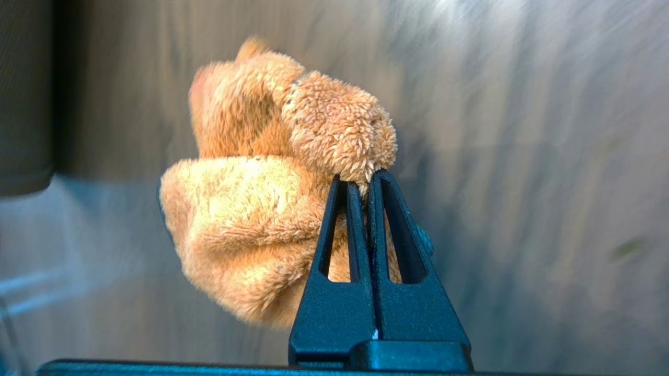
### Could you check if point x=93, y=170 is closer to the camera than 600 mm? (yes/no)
yes

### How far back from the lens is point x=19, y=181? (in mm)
Approximately 335 mm.

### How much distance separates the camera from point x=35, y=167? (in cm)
Looks like 34.2 cm.

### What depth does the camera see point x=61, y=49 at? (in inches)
It's 12.1 in away.

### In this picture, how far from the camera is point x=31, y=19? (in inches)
That's 10.4 in.

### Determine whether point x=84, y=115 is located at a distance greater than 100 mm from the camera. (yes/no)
yes

